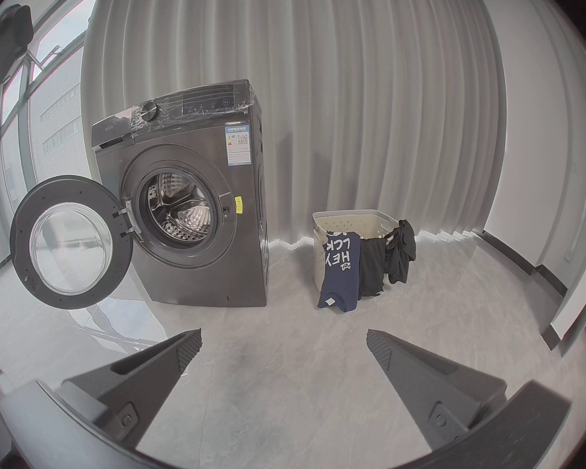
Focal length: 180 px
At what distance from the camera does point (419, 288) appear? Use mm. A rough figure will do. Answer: 866
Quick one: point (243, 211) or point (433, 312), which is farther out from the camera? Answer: point (433, 312)
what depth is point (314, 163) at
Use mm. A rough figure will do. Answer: 1089
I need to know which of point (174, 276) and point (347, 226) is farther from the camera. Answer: point (347, 226)
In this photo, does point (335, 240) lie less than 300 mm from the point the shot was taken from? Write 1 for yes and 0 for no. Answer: 0
